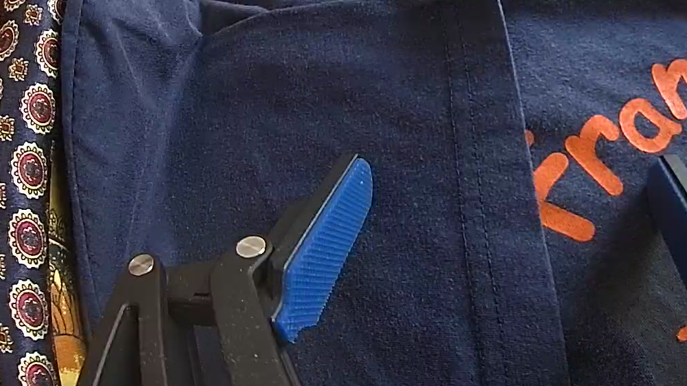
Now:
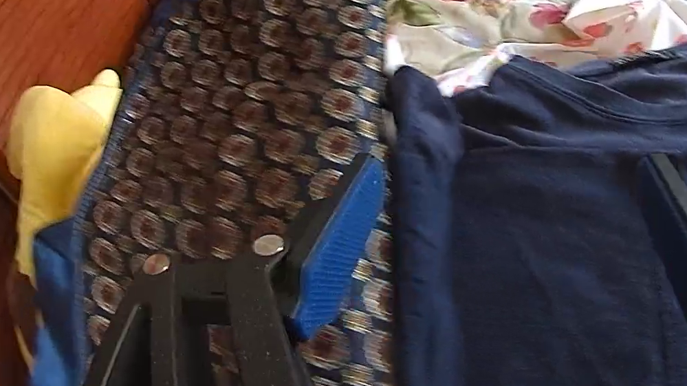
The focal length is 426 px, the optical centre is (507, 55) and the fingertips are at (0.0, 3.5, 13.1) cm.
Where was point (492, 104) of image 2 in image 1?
out of view
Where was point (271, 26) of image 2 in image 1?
out of view
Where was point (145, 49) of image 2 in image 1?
out of view
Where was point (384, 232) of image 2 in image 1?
[27, 144]
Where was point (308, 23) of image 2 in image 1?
out of view
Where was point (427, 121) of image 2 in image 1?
out of view
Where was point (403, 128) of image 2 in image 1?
[71, 5]
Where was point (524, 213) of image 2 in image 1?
[265, 107]
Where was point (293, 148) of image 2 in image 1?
out of view
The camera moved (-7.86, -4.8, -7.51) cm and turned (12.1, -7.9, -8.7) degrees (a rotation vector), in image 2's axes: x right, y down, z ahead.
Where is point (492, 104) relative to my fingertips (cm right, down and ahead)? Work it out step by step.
In image 1: out of view, so can't triangulate
Depth by eye ≈ 26.0 cm
Right of the camera = (x - centre x) × depth / focal length = (492 - 507) × 26.0 / 426 = -0.9 cm
Down from the camera = (y - centre y) × depth / focal length = (104 - 55) × 26.0 / 426 = 3.0 cm
From the fingertips = (right, down, depth) - fingertips = (-0.9, 3.0, 26.0) - (0.0, 3.5, 13.1) = (-0.9, -0.5, 12.9) cm
Would closing now pinch that exact spot? no
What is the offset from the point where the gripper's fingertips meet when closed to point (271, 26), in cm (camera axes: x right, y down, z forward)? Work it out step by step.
In image 1: out of view, so can't triangulate
Depth by eye ≈ 19.2 cm
Right of the camera ≈ -12.0 cm
Down from the camera ≈ -1.4 cm
From the fingertips = (right, down, depth) - fingertips = (-12.0, -1.4, 19.2) - (0.0, 3.5, 13.1) = (-12.0, -4.9, 6.1) cm
Would closing now pinch that exact spot? no
